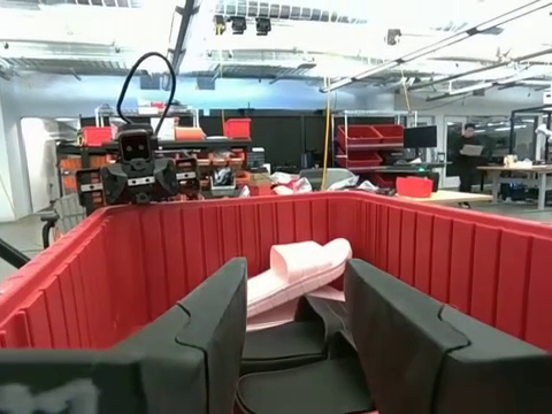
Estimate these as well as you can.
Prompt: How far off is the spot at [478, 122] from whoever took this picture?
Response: 20 ft

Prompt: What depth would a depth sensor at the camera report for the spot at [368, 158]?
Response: 16 ft

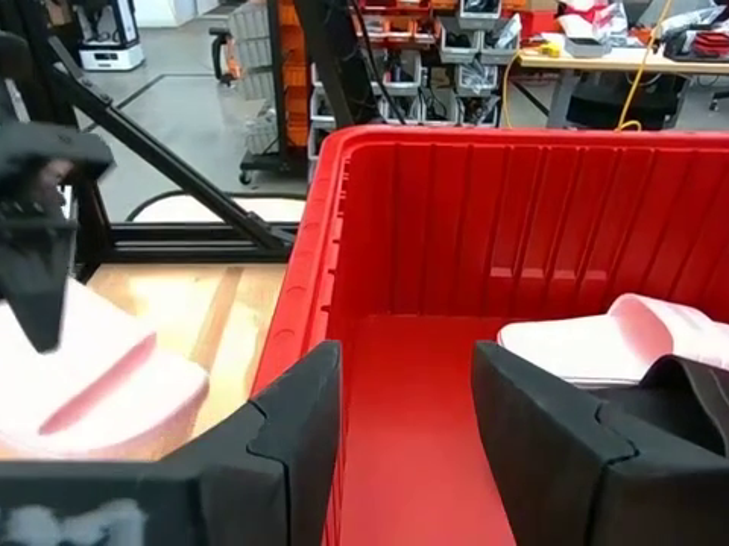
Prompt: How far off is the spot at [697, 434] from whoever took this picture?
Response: 1 ft

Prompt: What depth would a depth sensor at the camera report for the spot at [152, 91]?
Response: 14 ft

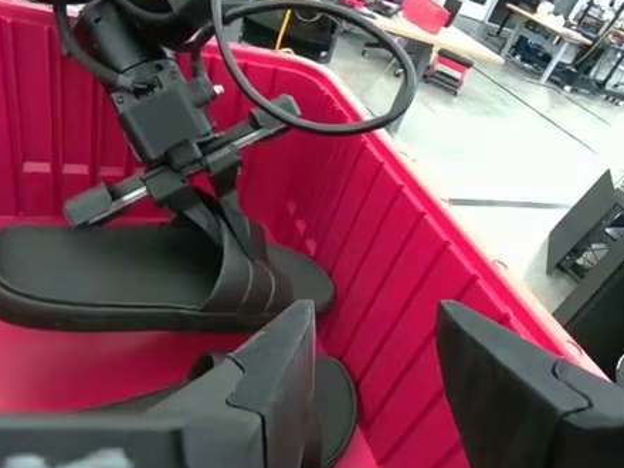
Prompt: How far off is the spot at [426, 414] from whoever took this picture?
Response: 1 ft

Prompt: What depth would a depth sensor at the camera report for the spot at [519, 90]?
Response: 17 ft

